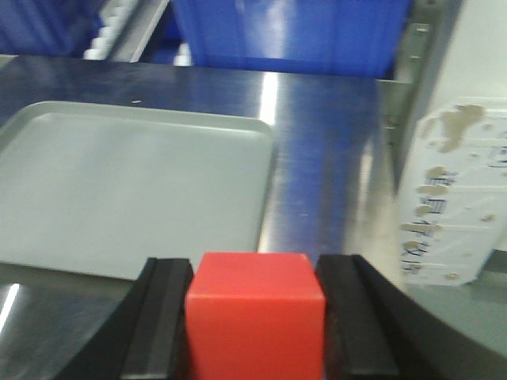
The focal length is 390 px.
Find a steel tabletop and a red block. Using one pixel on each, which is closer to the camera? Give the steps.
Steel tabletop: pixel (333, 158), depth ≈ 45.2 cm
Red block: pixel (255, 321), depth ≈ 9.1 cm
Compare the depths: 9.1 < 45.2
Closer: red block
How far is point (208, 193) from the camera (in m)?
0.414
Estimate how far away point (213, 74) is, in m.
0.594
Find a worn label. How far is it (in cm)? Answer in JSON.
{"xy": [433, 190], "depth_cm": 94.0}
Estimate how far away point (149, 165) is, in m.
0.448
